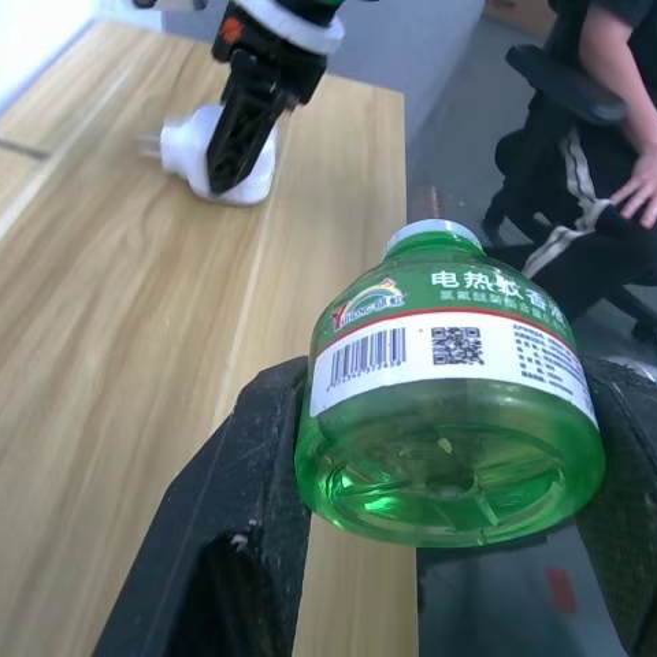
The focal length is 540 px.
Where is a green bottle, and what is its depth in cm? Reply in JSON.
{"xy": [451, 396], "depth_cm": 6.2}
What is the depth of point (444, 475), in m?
0.07
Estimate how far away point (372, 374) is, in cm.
6.6
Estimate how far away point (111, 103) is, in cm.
39.5
